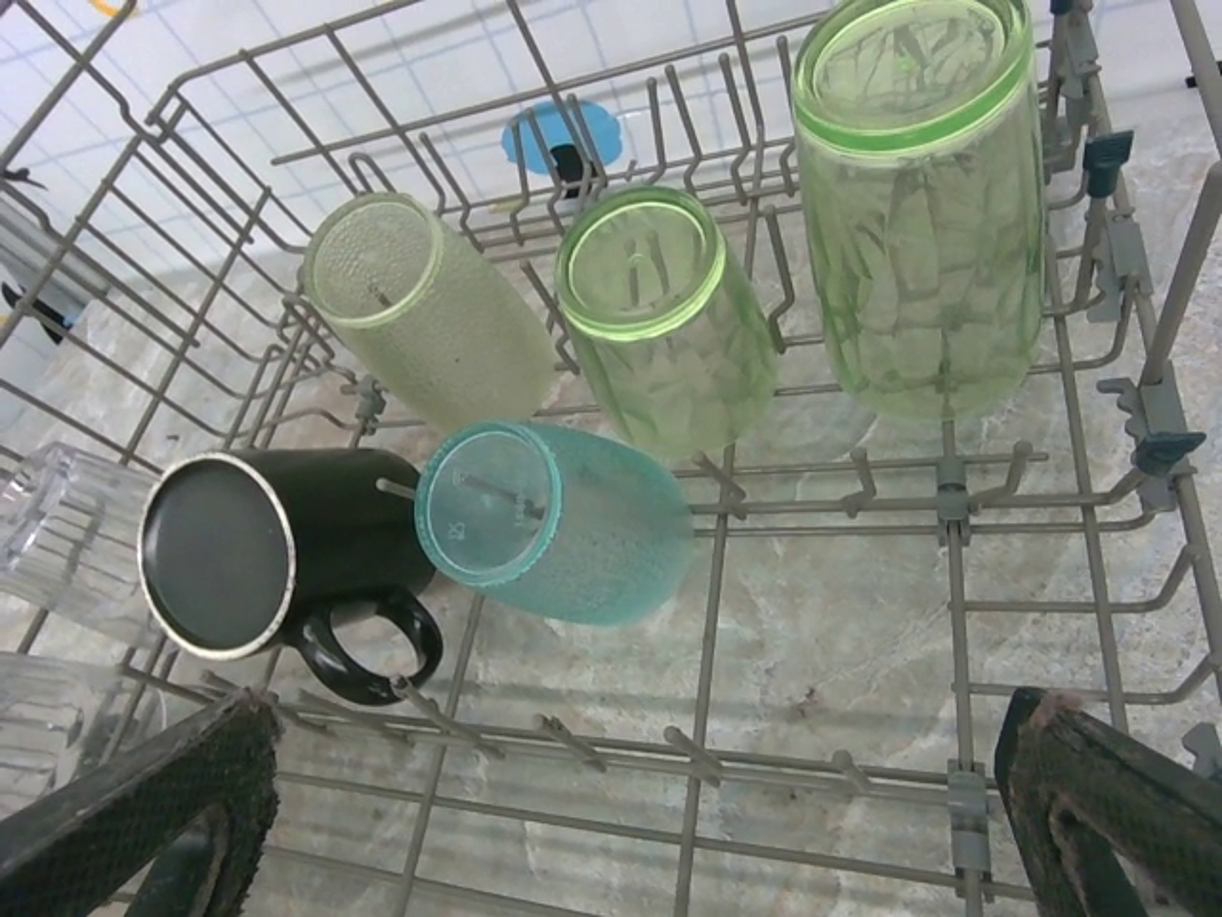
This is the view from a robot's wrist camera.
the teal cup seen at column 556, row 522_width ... 6.4 centimeters
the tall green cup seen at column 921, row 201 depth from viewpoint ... 19.8 centimeters
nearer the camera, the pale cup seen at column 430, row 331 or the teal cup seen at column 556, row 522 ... The teal cup
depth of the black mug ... 27.6 centimeters
